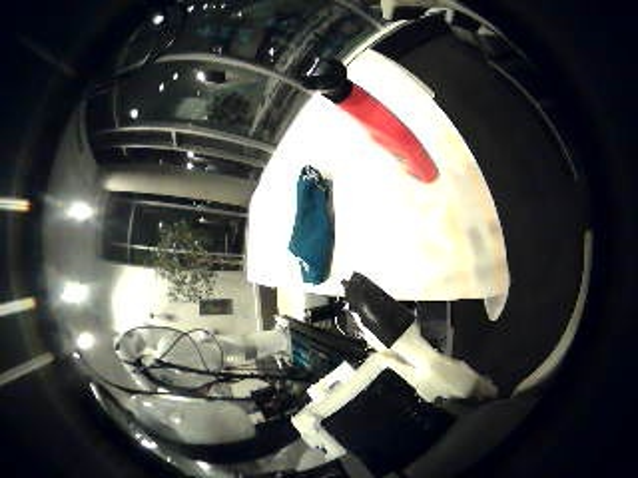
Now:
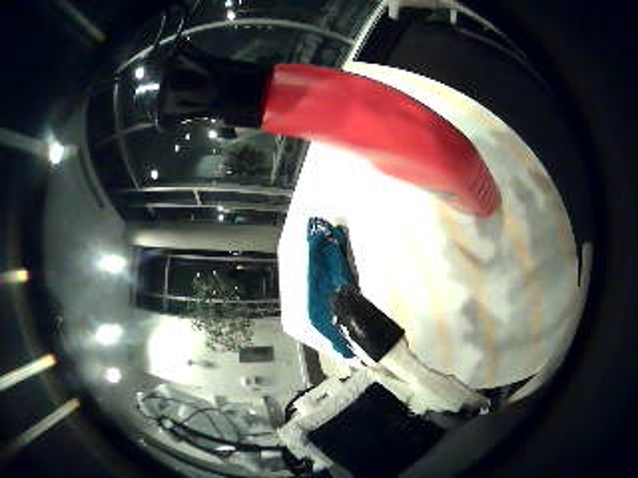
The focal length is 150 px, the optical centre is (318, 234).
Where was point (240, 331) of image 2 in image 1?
[202, 281]
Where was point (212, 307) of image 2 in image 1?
[176, 258]
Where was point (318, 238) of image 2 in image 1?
[309, 183]
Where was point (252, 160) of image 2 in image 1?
[235, 108]
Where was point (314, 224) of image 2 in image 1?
[307, 171]
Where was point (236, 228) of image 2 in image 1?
[205, 176]
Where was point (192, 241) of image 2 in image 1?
[161, 188]
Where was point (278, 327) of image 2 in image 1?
[239, 280]
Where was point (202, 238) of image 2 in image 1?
[171, 183]
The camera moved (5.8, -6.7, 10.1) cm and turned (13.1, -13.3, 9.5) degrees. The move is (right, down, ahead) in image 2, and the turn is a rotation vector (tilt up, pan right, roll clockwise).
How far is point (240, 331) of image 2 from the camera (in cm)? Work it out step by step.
Same point in image 1: (202, 281)
Lens distortion: too large to triangulate
Estimated depth ≈ 185.3 cm
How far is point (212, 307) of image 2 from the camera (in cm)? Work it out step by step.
Same point in image 1: (176, 258)
Lens distortion: too large to triangulate
Estimated depth ≈ 186.8 cm
